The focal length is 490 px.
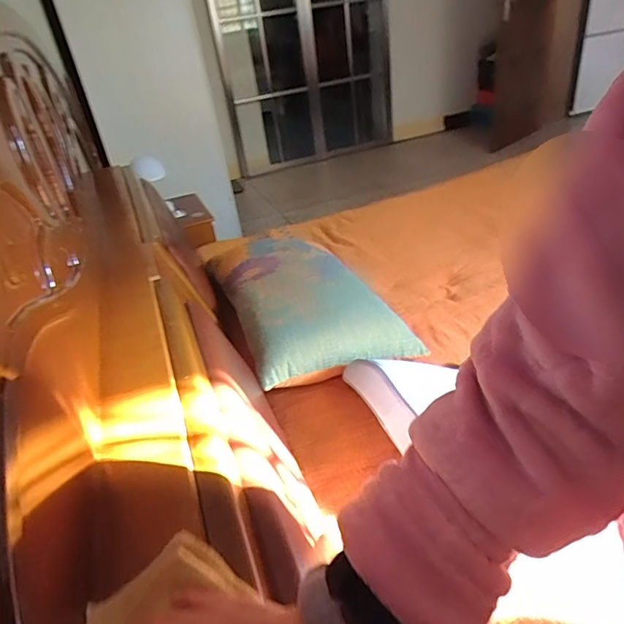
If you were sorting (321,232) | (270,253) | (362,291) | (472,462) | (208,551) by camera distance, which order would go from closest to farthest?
(472,462)
(208,551)
(362,291)
(270,253)
(321,232)

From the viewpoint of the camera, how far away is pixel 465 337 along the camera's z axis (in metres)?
1.21

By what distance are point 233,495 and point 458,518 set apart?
0.29 metres

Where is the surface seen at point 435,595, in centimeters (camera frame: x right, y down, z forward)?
(7.5, 17.2, 30.0)

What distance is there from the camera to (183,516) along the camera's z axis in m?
0.49

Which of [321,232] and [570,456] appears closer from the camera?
[570,456]

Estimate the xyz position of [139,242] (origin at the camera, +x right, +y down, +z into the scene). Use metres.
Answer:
(-0.367, -0.148, 1.049)

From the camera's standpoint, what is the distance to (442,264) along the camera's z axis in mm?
1515

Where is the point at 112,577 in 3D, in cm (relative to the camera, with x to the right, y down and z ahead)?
(-18.1, 24.2, 44.9)

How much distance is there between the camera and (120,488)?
1.710ft

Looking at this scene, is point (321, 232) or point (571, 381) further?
point (321, 232)

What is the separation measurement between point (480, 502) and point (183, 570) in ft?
0.84

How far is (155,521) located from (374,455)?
1.667 ft

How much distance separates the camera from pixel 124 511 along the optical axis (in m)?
0.50

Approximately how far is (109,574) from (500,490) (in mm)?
360

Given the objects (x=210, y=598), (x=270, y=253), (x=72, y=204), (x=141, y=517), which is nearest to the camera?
(x=210, y=598)

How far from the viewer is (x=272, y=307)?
1133 mm

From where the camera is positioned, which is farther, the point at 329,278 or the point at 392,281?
the point at 392,281

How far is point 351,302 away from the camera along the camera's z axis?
1138 mm

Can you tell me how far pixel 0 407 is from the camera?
1.120 ft

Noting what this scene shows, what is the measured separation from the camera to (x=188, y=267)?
4.554 ft

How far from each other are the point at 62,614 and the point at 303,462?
0.56m

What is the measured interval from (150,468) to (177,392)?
117 millimetres
